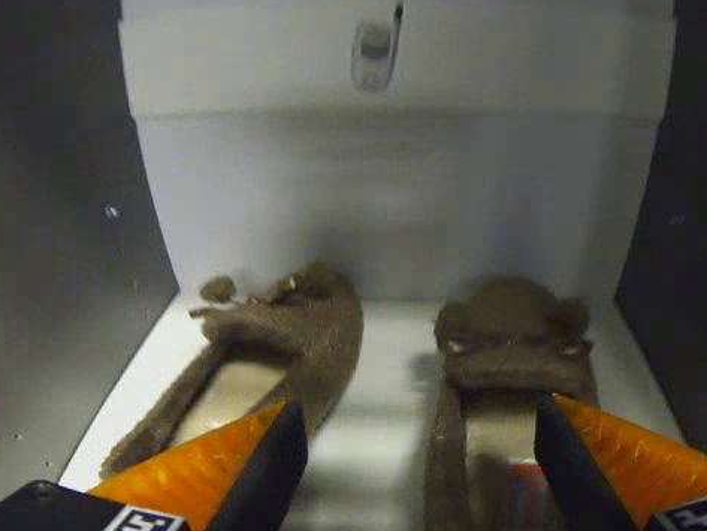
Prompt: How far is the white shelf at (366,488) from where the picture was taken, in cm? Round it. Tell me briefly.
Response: Around 22 cm.

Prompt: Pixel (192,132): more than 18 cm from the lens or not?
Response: yes

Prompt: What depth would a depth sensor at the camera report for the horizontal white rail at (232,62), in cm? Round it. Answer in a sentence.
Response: The horizontal white rail at (232,62) sits about 26 cm away.

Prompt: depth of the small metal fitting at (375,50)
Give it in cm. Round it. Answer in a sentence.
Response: Its depth is about 25 cm.

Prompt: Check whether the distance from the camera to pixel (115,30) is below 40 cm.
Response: yes

